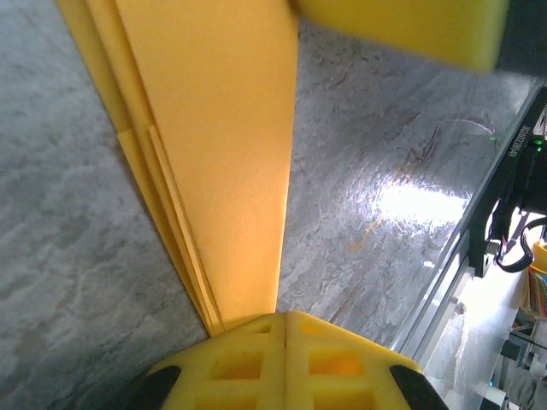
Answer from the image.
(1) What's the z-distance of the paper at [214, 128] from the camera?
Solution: 2.4 inches
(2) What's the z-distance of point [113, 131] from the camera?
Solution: 2.0 inches
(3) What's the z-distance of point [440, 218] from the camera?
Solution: 7.1 inches
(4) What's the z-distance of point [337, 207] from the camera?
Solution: 4.1 inches
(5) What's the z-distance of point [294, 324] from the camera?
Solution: 3.2 inches
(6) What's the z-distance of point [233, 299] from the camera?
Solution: 3.0 inches
